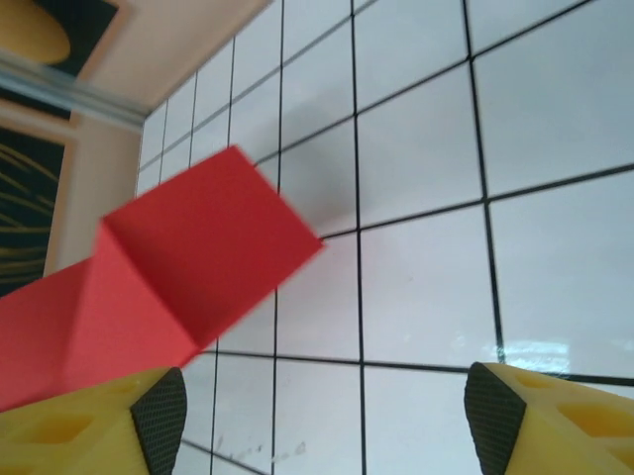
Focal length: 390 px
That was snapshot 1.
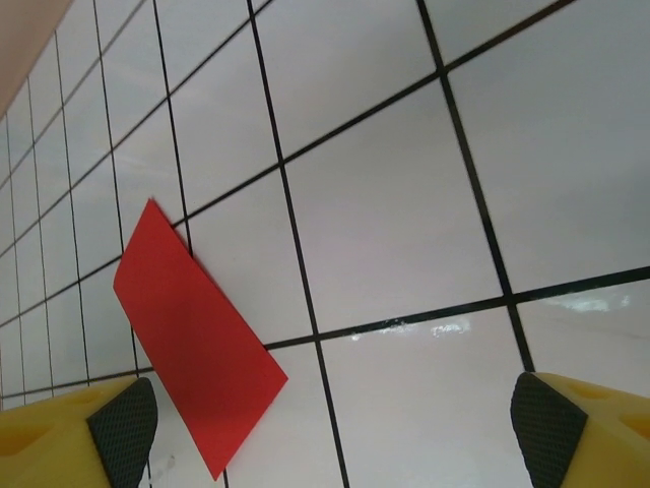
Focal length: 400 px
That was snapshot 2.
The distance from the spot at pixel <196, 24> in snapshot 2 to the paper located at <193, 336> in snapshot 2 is 0.223 m.
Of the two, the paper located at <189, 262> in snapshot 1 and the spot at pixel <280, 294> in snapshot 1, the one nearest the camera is the paper located at <189, 262> in snapshot 1.
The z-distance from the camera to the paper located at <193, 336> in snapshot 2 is 0.282 m.
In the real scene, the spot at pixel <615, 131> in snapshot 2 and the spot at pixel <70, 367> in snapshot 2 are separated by 0.490 m, point to point.
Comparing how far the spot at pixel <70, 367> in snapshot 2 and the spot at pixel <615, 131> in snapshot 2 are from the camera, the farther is the spot at pixel <70, 367> in snapshot 2.
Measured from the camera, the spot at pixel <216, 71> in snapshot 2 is 0.271 m away.
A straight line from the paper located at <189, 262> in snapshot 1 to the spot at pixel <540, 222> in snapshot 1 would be 0.194 m long.
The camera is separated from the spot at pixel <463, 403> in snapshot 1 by 0.228 m.
